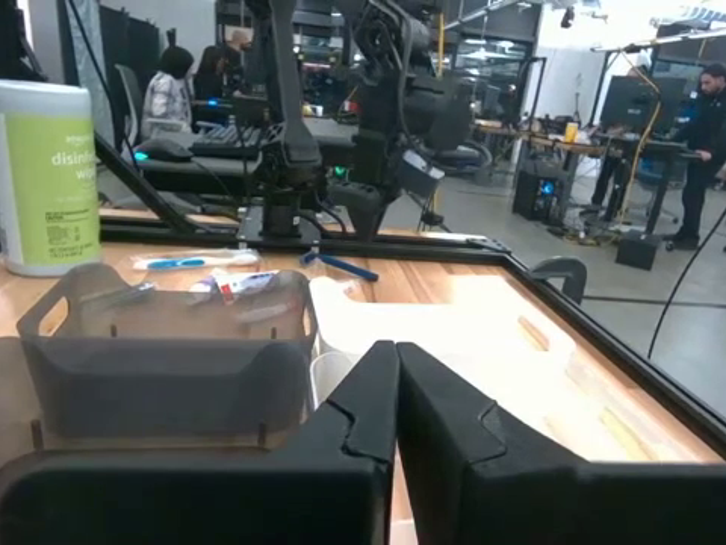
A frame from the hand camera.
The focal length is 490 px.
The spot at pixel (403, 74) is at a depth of 0.55 m.
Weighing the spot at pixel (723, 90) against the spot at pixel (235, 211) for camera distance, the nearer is the spot at pixel (235, 211).
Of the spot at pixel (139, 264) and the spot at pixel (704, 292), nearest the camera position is the spot at pixel (139, 264).
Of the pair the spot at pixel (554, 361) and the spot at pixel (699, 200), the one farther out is the spot at pixel (699, 200).
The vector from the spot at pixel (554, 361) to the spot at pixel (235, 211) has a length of 0.69 m.
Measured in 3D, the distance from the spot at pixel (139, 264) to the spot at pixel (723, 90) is 4.43 m.
